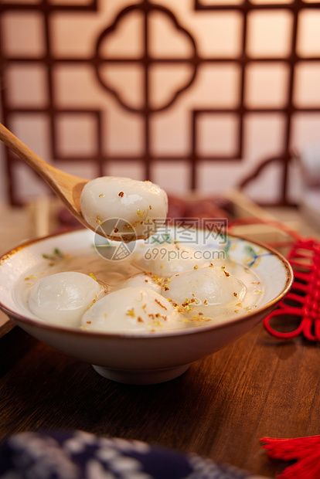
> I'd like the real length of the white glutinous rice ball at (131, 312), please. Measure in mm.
Approximately 42 millimeters
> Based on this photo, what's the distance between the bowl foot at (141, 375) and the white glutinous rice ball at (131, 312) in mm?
Approximately 35 millimeters
